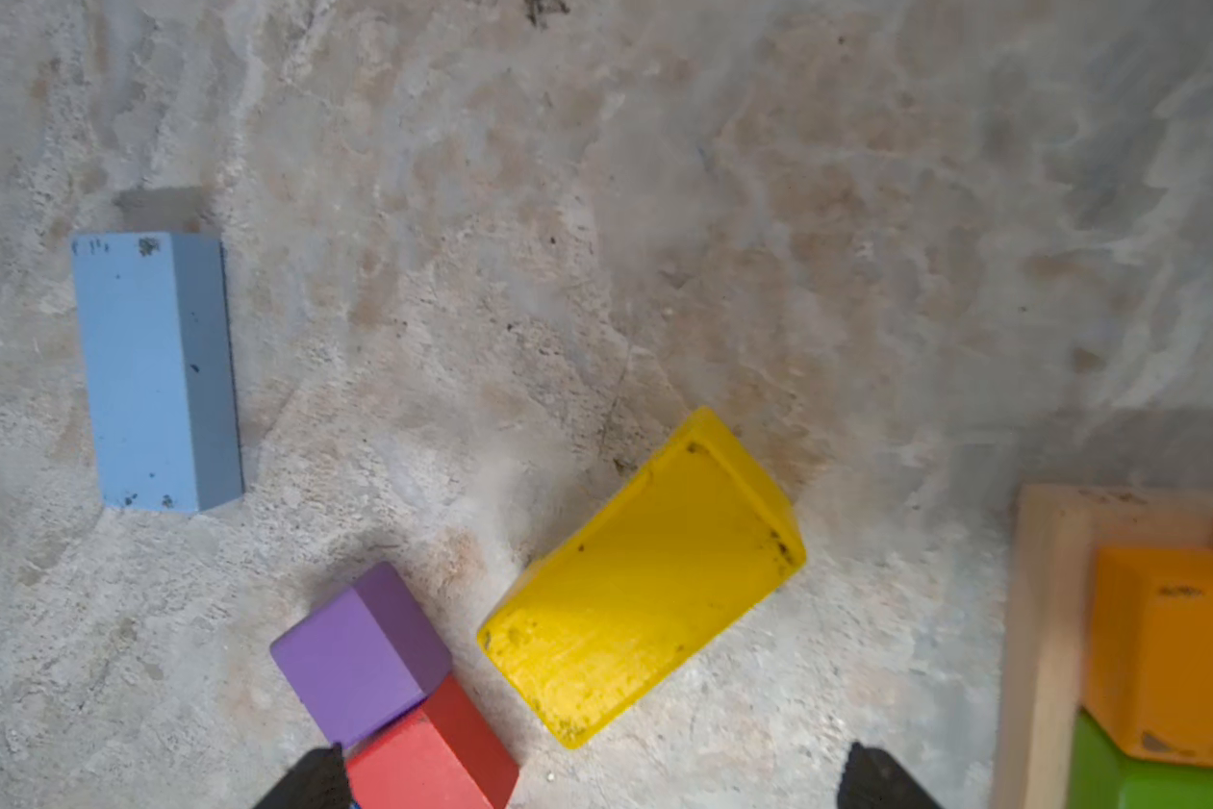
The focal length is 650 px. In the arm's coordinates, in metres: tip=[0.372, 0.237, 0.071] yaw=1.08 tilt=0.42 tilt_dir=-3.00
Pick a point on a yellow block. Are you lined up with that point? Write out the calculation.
Yellow block: at (641, 580)
Spot straight below the gripper: (623, 688)
Error right in the picture ≈ 0.004 m
Error up in the picture ≈ 0.020 m
Picture right, in the arm's axes = (cos(yaw), sin(yaw)) = (cos(1.08), sin(1.08)) = (0.471, 0.882)
Picture up, in the arm's axes = (-sin(yaw), cos(yaw)) = (-0.882, 0.471)
Move = error right × picture right + error up × picture up = 0.004 × (0.471, 0.882) + 0.020 × (-0.882, 0.471) = (-0.016, 0.013) m
Target = tip + move = (0.372, 0.237) + (-0.016, 0.013) = (0.356, 0.250) m
Length of the move = √((-0.016)² + 0.013²) = 0.021 m
Lined up (within 0.02 m)? 0.021 ≥ 0.02, so no
